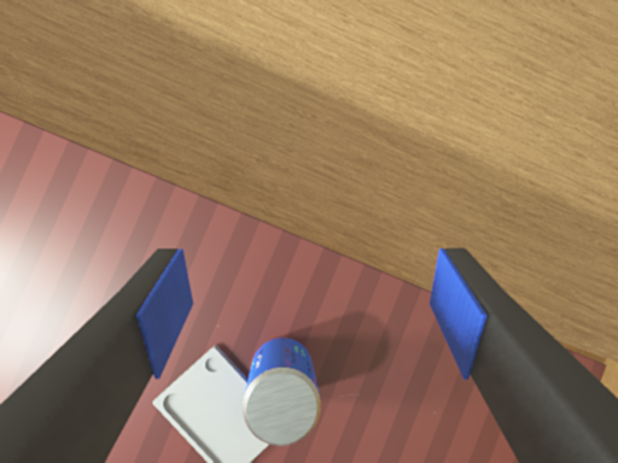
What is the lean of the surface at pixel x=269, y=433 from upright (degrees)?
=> 89°
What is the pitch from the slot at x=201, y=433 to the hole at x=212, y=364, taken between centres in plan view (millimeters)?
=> 81 millimeters
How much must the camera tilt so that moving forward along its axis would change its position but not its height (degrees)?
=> 86°
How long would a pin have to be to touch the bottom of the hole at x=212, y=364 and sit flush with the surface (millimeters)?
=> 5 millimeters
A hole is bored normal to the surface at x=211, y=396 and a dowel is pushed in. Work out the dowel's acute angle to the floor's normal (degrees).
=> 0°
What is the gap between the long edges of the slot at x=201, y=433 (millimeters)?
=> 25 millimeters
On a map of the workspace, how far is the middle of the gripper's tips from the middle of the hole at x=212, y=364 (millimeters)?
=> 168 millimeters
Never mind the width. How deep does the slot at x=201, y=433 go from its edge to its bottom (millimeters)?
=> 6 millimeters
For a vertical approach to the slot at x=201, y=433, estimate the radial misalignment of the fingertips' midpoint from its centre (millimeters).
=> 244 millimeters
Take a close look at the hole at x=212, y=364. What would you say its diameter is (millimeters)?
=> 18 millimeters
